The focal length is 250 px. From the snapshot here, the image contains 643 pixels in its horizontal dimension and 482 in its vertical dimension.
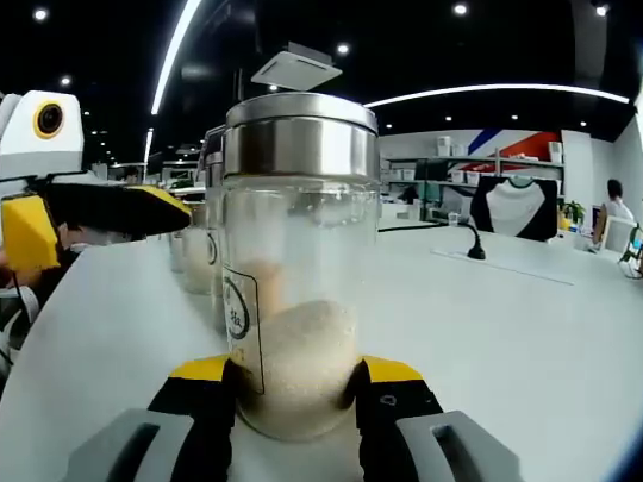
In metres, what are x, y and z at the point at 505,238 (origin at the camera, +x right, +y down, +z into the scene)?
(0.640, -0.011, 0.702)

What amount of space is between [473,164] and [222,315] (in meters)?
5.387

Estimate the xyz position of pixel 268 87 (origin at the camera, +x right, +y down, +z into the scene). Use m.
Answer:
(-0.782, -2.463, 3.420)

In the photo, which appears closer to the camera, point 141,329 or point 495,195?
point 141,329

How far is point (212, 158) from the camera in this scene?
0.468 ft

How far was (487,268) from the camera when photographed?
344 millimetres

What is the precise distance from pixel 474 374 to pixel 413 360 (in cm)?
4.2

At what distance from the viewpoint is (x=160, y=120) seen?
428.8 cm

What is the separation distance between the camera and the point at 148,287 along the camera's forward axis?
224 millimetres

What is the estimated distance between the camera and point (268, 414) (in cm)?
7.7

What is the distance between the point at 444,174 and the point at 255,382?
389.1 centimetres

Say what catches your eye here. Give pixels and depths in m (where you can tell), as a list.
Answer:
- seasoning bottle (299, 258): 0.069 m
- black cable (475, 246)
- white table (537, 318)

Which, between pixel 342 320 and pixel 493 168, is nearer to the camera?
pixel 342 320

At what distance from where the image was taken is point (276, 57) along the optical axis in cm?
235.3

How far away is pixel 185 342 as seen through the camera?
0.463 feet

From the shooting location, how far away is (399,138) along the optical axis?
5345 millimetres

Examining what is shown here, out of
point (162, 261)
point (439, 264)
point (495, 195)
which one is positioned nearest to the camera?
point (162, 261)

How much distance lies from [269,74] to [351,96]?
77.94 inches
